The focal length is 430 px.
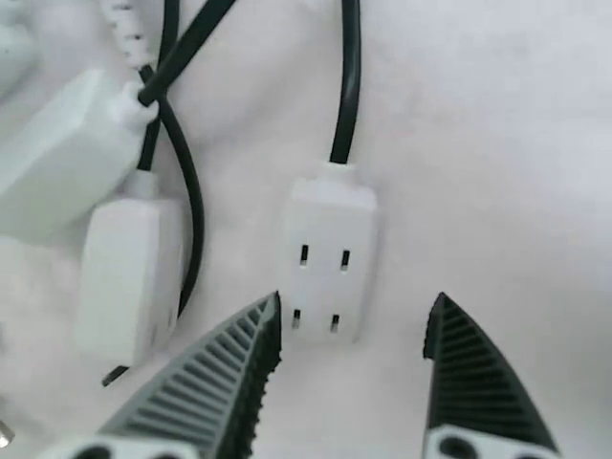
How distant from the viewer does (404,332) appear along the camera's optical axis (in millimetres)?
159

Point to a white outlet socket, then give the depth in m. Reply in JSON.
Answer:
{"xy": [331, 259], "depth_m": 0.134}

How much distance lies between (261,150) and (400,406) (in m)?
0.11

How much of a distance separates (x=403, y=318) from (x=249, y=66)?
100mm

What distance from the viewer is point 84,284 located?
12.3cm

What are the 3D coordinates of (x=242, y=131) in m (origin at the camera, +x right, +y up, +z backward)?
(-0.021, 0.033, -0.137)

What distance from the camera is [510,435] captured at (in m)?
0.08

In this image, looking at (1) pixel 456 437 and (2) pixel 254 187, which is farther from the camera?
(2) pixel 254 187

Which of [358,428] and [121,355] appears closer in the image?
[121,355]

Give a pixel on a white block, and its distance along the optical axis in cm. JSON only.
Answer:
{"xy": [130, 277], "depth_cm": 12.2}

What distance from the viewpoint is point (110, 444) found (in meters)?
0.07

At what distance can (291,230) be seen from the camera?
0.13 metres

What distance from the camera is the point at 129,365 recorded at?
128 mm

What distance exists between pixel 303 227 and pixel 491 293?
0.238ft

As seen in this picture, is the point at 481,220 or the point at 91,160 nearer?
the point at 91,160

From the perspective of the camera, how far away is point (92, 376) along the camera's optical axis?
0.571ft

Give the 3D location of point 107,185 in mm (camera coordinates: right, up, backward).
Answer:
(-55, 13, -118)

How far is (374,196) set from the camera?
0.432 ft

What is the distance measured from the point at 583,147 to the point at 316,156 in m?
0.08
